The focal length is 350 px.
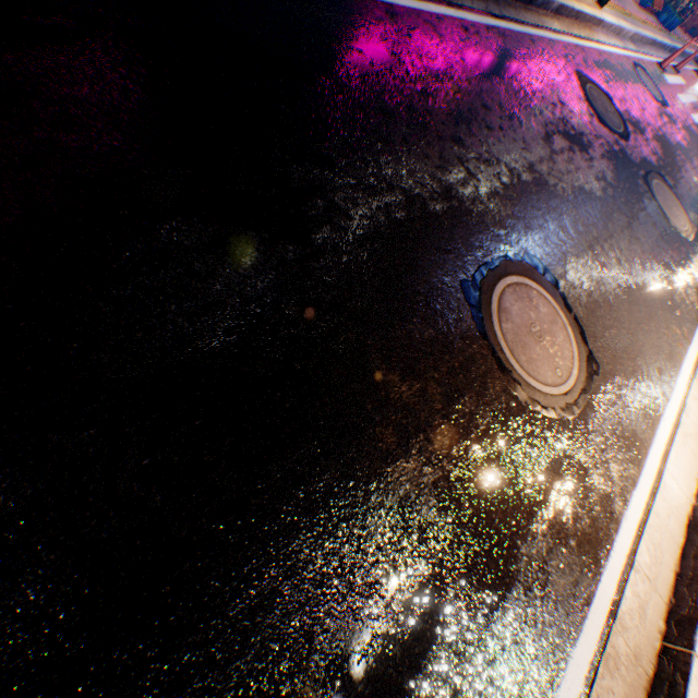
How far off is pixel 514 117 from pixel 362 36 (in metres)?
2.12

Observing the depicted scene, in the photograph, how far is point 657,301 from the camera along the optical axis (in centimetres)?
439

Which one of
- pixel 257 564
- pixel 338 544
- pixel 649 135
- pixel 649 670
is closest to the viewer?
pixel 257 564

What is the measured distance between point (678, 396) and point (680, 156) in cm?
757

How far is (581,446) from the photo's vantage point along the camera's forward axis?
268 centimetres

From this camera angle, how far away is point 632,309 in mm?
3953

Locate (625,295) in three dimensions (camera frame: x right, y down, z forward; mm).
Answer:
(3167, -618, 3998)

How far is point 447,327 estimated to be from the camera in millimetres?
2408

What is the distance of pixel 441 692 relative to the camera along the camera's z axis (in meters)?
1.59

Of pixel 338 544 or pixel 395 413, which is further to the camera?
pixel 395 413

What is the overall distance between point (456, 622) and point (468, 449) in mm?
864

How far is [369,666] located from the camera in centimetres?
148

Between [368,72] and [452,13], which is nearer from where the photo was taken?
[368,72]

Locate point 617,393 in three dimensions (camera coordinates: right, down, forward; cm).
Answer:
(246, 40, 320)

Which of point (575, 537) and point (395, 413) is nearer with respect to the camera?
point (395, 413)

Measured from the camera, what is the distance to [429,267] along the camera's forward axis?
99.4 inches

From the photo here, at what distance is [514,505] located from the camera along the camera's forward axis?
216 cm

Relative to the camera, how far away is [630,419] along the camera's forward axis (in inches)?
124

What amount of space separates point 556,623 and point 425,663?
0.96 metres

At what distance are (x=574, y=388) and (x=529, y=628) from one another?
1.78 metres

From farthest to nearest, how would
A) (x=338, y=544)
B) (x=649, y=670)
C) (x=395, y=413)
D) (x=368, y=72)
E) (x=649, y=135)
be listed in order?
(x=649, y=135) > (x=368, y=72) > (x=649, y=670) > (x=395, y=413) > (x=338, y=544)

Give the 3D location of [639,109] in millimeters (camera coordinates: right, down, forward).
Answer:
(6318, -5203, 7586)

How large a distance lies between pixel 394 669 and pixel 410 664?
88 mm
